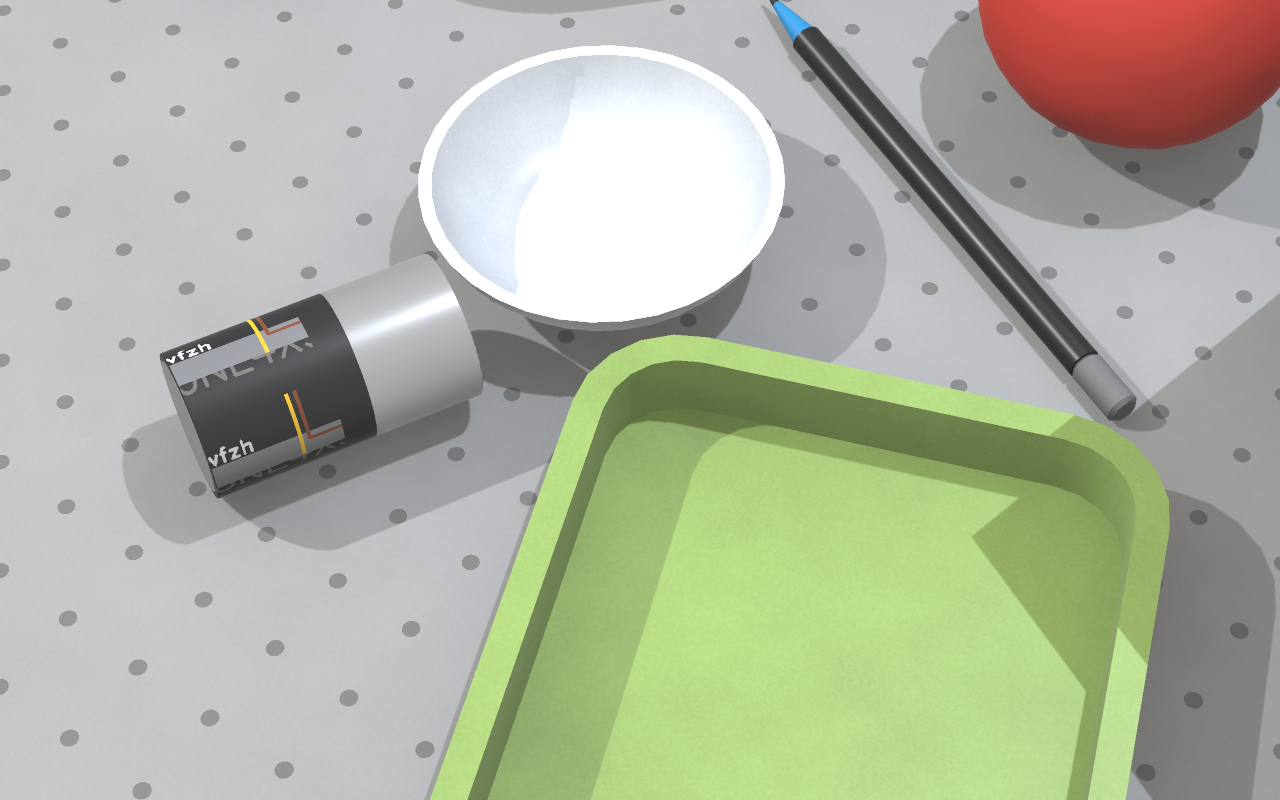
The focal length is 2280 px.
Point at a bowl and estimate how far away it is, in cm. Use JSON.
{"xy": [601, 186], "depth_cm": 53.6}
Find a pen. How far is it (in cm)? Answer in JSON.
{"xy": [960, 219], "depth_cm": 52.5}
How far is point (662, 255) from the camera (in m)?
0.524
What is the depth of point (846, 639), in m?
0.466
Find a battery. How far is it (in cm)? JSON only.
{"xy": [322, 374], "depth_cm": 47.3}
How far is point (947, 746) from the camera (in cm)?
45.1
